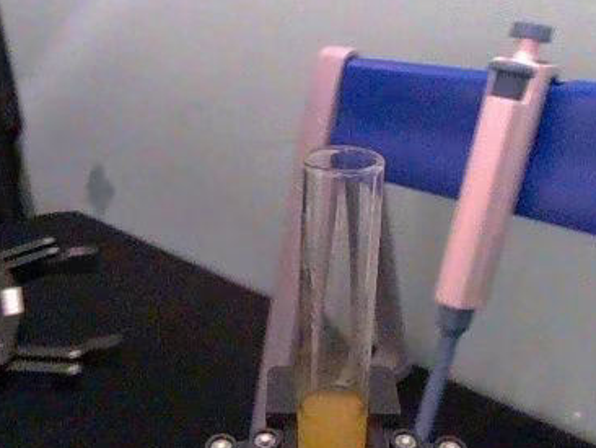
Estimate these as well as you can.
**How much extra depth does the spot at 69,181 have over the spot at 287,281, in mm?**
499 mm.

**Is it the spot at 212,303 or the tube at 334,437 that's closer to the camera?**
The tube at 334,437.

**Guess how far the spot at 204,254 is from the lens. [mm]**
732 mm.

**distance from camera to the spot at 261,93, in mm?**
595 mm.

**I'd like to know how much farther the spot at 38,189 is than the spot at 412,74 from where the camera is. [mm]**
636 mm.

